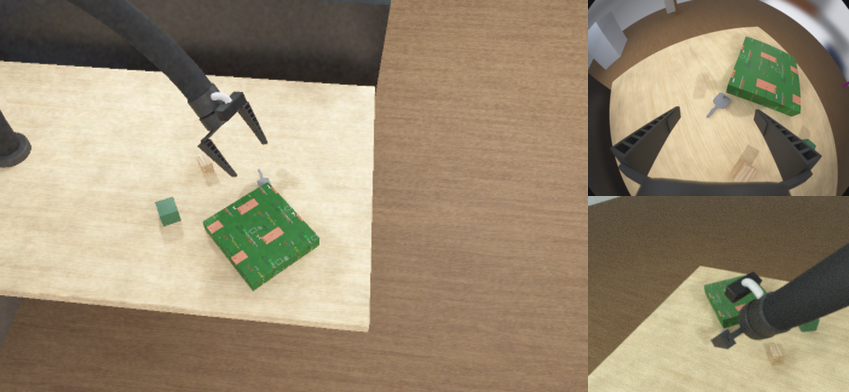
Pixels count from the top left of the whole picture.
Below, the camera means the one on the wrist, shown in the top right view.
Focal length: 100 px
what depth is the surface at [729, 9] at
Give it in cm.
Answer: 178.8 cm
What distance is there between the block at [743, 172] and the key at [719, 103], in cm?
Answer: 12.4 cm
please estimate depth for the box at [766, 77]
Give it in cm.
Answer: 17.1 cm
